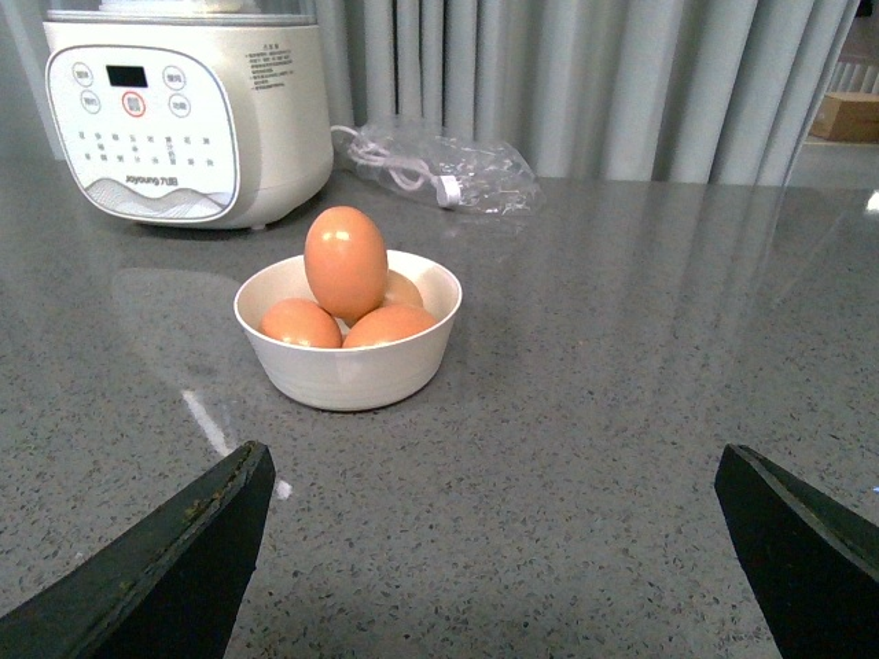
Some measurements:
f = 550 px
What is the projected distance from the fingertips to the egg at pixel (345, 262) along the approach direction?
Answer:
177 mm
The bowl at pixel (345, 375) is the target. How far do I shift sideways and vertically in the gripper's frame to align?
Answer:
53 mm left; 73 mm down
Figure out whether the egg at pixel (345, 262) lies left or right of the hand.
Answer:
Left
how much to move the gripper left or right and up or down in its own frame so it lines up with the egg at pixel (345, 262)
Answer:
56 mm left; 35 mm down
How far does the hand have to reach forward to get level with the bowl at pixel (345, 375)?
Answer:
135 mm
